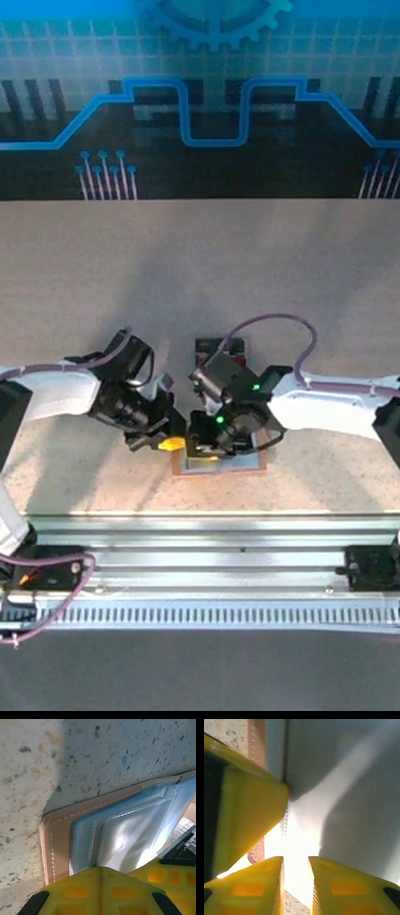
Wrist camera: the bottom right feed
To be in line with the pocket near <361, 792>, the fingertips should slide 2.3 cm right.
